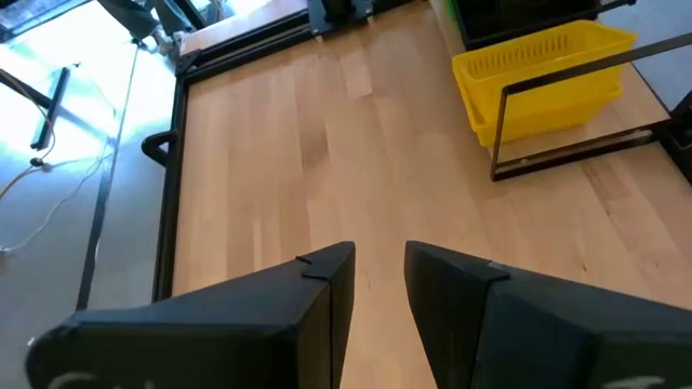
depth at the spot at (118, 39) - 3.11 m
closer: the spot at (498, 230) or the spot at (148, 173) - the spot at (498, 230)
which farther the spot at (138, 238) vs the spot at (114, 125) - the spot at (114, 125)
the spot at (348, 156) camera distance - 0.57 m
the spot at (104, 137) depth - 2.54 m
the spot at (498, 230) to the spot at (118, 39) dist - 3.79 m
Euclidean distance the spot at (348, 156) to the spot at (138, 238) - 1.86 m
